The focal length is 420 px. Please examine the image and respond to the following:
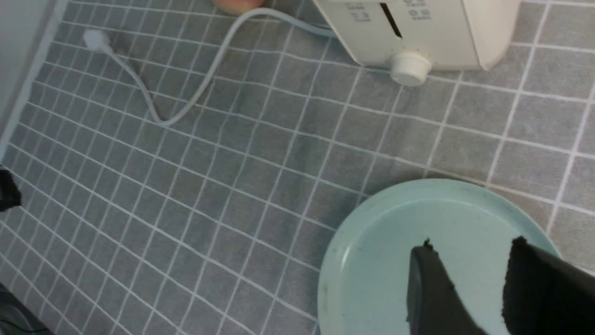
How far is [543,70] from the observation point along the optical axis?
332 millimetres

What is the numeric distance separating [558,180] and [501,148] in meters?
0.046

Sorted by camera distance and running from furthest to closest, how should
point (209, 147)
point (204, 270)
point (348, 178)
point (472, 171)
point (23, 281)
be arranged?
point (23, 281) > point (209, 147) > point (204, 270) > point (348, 178) > point (472, 171)

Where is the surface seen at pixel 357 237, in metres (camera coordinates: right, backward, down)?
(0.044, -0.366, 0.055)

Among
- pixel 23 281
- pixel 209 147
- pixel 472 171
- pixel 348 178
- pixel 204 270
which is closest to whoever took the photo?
pixel 472 171

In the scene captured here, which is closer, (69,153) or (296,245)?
(296,245)

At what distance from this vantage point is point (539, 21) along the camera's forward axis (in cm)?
34.4

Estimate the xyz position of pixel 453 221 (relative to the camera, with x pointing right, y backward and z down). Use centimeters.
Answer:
(11.5, -33.1, 3.6)

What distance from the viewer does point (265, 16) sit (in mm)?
505

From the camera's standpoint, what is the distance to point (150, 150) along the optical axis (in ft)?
1.820

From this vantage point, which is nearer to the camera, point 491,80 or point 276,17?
point 491,80

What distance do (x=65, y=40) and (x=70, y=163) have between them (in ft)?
0.864

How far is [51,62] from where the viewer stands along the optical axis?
769 millimetres

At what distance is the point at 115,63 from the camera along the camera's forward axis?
2.145 feet

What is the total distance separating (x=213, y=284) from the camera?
0.444 m

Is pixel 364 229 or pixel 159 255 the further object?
pixel 159 255

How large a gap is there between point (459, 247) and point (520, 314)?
0.767ft

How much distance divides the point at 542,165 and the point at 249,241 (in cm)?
27.2

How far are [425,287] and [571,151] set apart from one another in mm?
276

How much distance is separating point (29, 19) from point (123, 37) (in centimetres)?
36.8

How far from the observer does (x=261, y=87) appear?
1.573 ft

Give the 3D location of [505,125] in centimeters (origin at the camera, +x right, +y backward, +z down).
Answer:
(15.7, -33.5, -3.9)

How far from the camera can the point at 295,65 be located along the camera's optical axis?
0.462 meters
